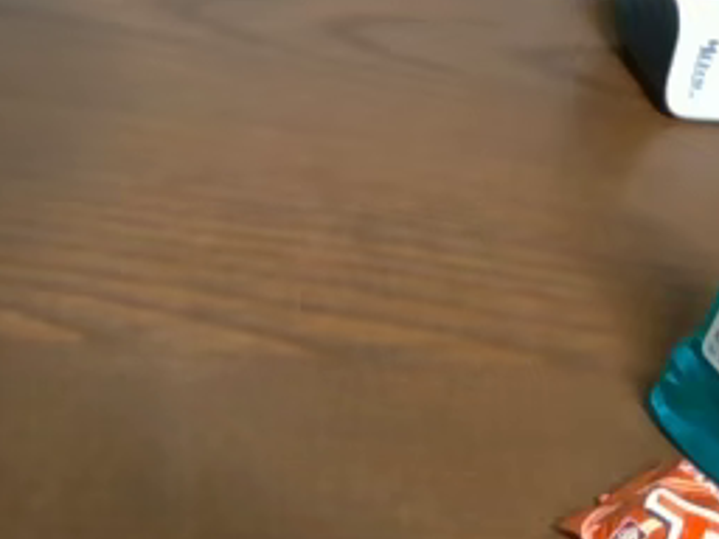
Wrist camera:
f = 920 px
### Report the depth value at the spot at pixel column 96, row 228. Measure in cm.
That's 35.6 centimeters.

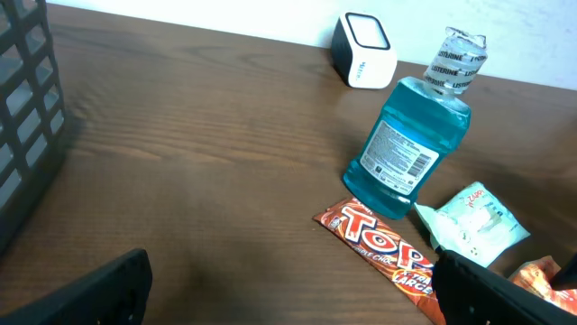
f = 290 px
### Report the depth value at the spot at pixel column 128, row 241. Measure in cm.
That's 22.9 centimeters.

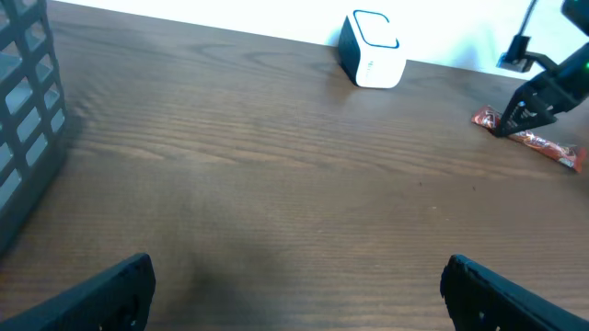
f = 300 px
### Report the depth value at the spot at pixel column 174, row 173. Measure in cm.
That's 29.2 centimeters.

